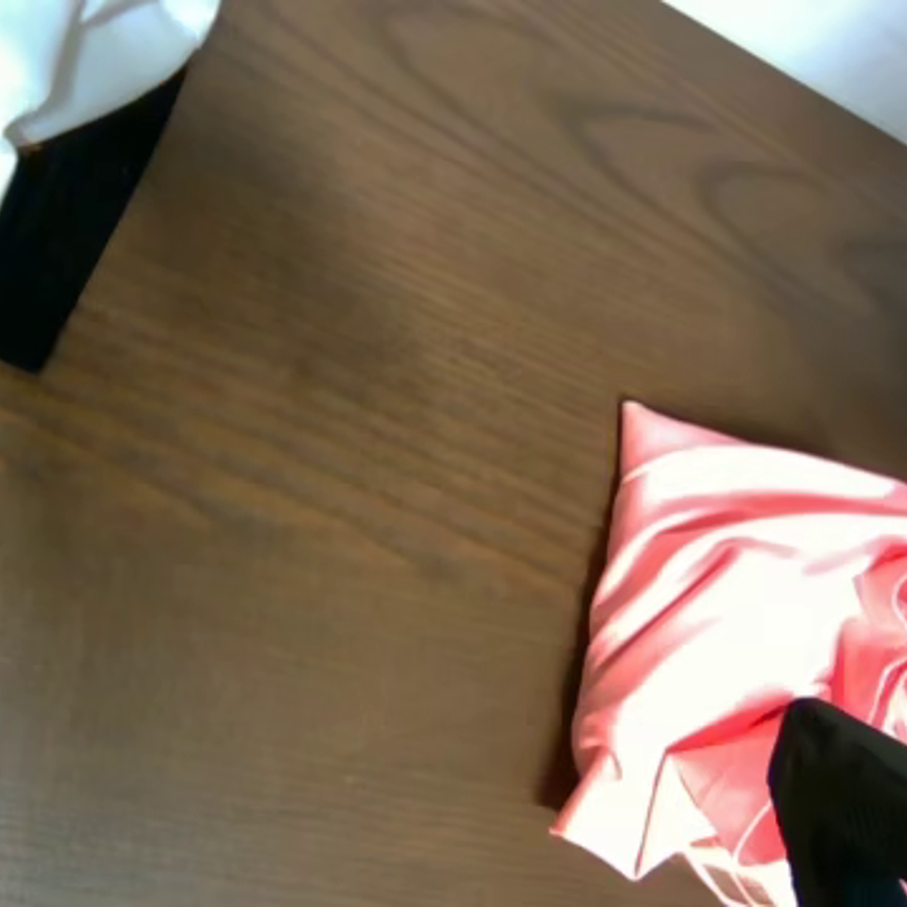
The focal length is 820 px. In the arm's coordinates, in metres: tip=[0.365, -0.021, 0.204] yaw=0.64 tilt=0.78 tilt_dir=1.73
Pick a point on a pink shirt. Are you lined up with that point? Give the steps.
Pink shirt: pixel (815, 628)
Going straight down, the gripper lands at: (109, 671)
Offset right in the picture ≈ 0.308 m
Offset up in the picture ≈ 0.016 m
Picture right, in the arm's axes = (cos(yaw), sin(yaw)) = (cos(0.64), sin(0.64)) = (0.802, 0.597)
Picture up, in the arm's axes = (-sin(yaw), cos(yaw)) = (-0.597, 0.802)
Move = offset right × picture right + offset up × picture up = 0.308 × (0.802, 0.597) + 0.016 × (-0.597, 0.802) = (0.237, 0.197) m
Goal = tip + move = (0.365, -0.021) + (0.237, 0.197) = (0.602, 0.176) m
Distance to move = √(0.237² + 0.197²) = 0.308 m
Lined up (within 0.02 m)? 0.308 ≥ 0.02, so no
